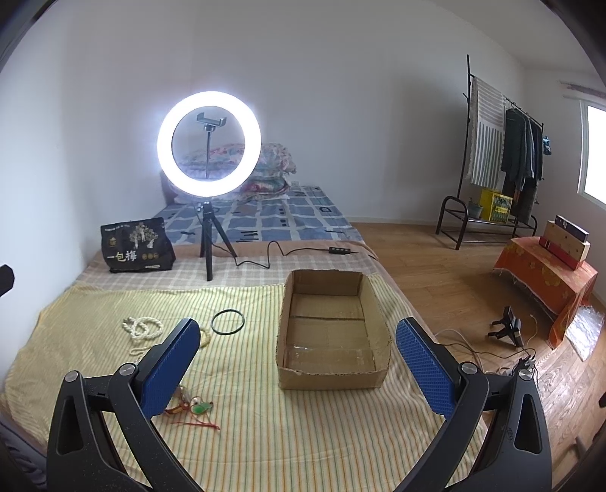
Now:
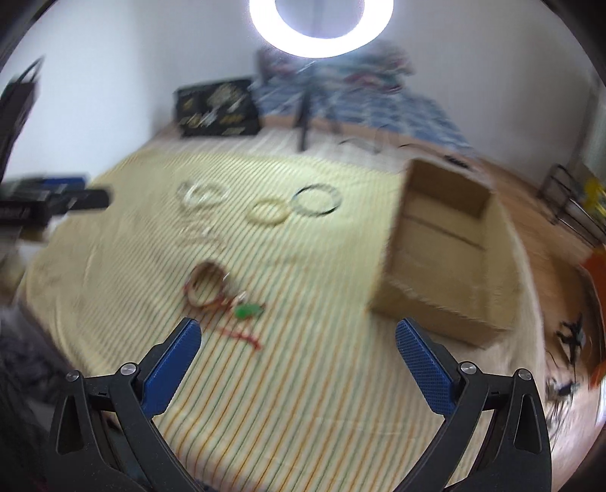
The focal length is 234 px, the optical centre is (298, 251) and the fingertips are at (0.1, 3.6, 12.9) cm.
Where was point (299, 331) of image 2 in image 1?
[239, 412]
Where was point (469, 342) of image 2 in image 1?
[365, 387]
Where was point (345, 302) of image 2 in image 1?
[264, 388]
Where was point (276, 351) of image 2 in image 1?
[229, 428]
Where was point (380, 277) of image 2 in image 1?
[280, 368]
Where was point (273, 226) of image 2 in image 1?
[202, 347]
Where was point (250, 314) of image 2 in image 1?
[204, 410]
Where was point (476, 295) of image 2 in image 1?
[361, 354]
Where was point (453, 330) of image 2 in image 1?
[347, 384]
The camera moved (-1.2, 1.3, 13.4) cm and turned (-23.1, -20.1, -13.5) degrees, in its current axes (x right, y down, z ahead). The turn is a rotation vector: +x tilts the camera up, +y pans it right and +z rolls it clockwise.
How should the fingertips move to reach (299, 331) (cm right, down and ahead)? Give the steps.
Match in image 1: (239, 412)
Lens distortion: too large to triangulate
Depth ≈ 22.1 cm
Right of the camera ≈ 0.0 cm
Down from the camera ≈ 7.8 cm
Offset = (right, down, depth) − fingertips = (0.0, 7.8, 22.1) − (0.1, 3.6, 12.9) = (-0.1, 4.2, 9.2) cm
Would the fingertips close on that exact spot? no
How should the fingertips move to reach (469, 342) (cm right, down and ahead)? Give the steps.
Match in image 1: (365, 387)
Lens distortion: too large to triangulate
Depth ≈ 18.7 cm
Right of the camera ≈ 18.4 cm
Down from the camera ≈ 9.8 cm
Offset = (right, down, depth) − fingertips = (18.4, 9.8, 18.7) − (0.1, 3.6, 12.9) = (18.3, 6.2, 5.8) cm
Would the fingertips close on that exact spot? no
